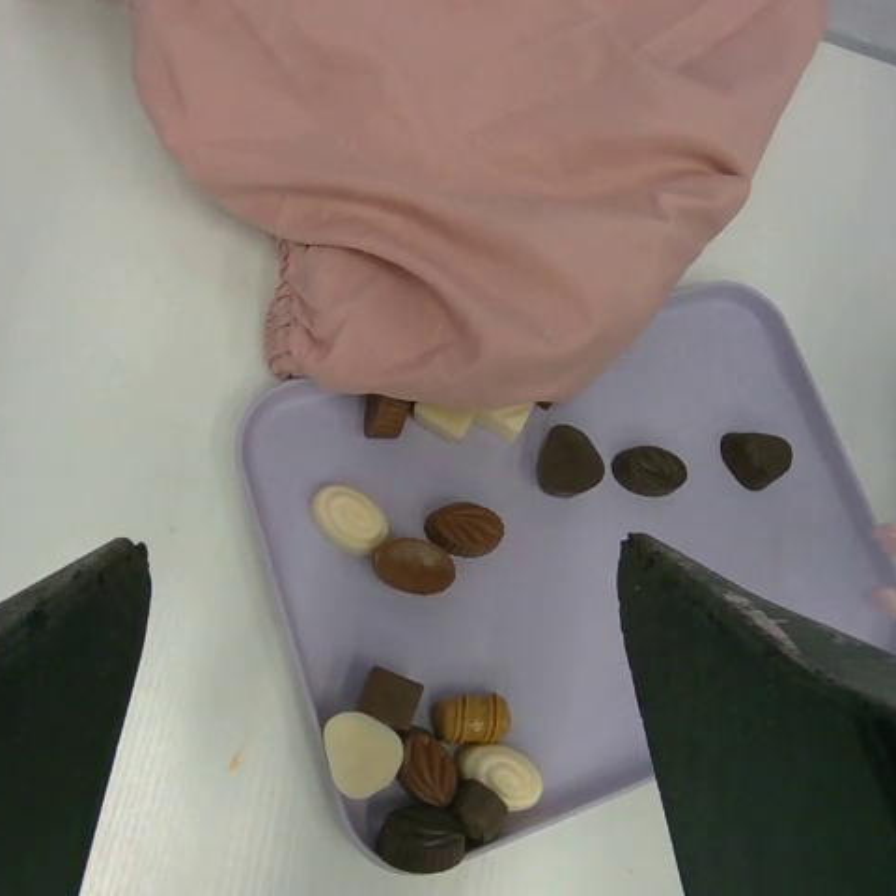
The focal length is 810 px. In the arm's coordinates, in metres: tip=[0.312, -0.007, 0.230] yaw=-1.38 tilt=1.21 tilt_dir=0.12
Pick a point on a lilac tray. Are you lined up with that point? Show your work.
Lilac tray: at (514, 635)
Going straight down, the gripper lands at: (296, 648)
Gap right in the picture: about 0.100 m
Gap up in the picture: about 0.006 m
Picture right, in the arm's axes = (cos(yaw), sin(yaw)) = (cos(-1.38), sin(-1.38)) = (0.190, -0.982)
Picture up, in the arm's axes = (-sin(yaw), cos(yaw)) = (0.982, 0.190)
Move = gap right * picture right + gap up * picture up = 0.100 * (0.190, -0.982) + 0.006 * (0.982, 0.190) = (0.025, -0.097) m
Goal = tip + move = (0.312, -0.007) + (0.025, -0.097) = (0.337, -0.104) m
Distance to move = sqrt(0.025^2 + (-0.097)^2) = 0.100 m
Lined up (within 0.02 m)? 0.100 >= 0.02, so no
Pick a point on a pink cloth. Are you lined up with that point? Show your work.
Pink cloth: at (486, 157)
Going straight down, the gripper lands at: (296, 648)
Gap right in the picture: about 0.083 m
Gap up in the picture: about 0.231 m
Picture right, in the arm's axes = (cos(yaw), sin(yaw)) = (cos(-1.38), sin(-1.38)) = (0.190, -0.982)
Picture up, in the arm's axes = (-sin(yaw), cos(yaw)) = (0.982, 0.190)
Move = gap right * picture right + gap up * picture up = 0.083 * (0.190, -0.982) + 0.231 * (0.982, 0.190) = (0.243, -0.038) m
Goal = tip + move = (0.312, -0.007) + (0.243, -0.038) = (0.555, -0.045) m
Distance to move = sqrt(0.243^2 + (-0.038)^2) = 0.246 m
Lined up (within 0.02 m)? 0.246 >= 0.02, so no
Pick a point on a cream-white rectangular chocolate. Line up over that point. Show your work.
Cream-white rectangular chocolate: at (447, 420)
Going straight down, the gripper lands at: (296, 648)
Gap right in the picture: about 0.067 m
Gap up in the picture: about 0.103 m
Picture right, in the arm's axes = (cos(yaw), sin(yaw)) = (cos(-1.38), sin(-1.38)) = (0.190, -0.982)
Picture up, in the arm's axes = (-sin(yaw), cos(yaw)) = (0.982, 0.190)
Move = gap right * picture right + gap up * picture up = 0.067 * (0.190, -0.982) + 0.103 * (0.982, 0.190) = (0.114, -0.046) m
Goal = tip + move = (0.312, -0.007) + (0.114, -0.046) = (0.426, -0.053) m
Distance to move = sqrt(0.114^2 + (-0.046)^2) = 0.123 m
Lined up before the move (within 0.02 m)? 0.123 >= 0.02, so no
